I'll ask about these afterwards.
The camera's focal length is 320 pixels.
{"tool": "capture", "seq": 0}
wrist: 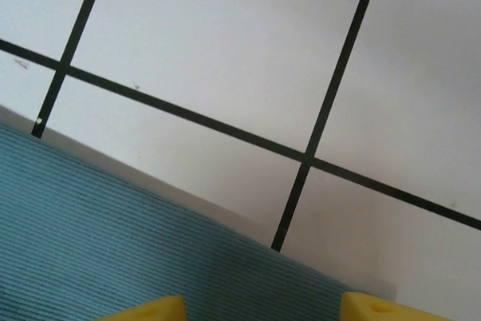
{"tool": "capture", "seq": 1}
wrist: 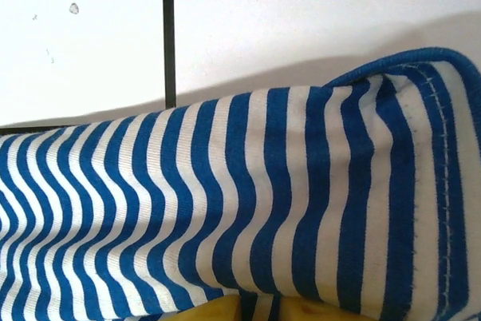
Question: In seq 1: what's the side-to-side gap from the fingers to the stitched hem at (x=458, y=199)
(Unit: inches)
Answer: Right by 1.6 inches.

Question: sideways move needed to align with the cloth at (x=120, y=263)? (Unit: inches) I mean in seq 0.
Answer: Left by 2.0 inches.

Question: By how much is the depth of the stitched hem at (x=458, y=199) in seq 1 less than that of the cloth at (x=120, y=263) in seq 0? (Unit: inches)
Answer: 1.9 inches.

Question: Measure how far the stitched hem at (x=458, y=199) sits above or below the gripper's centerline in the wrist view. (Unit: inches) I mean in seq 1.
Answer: Up by 1.6 inches.

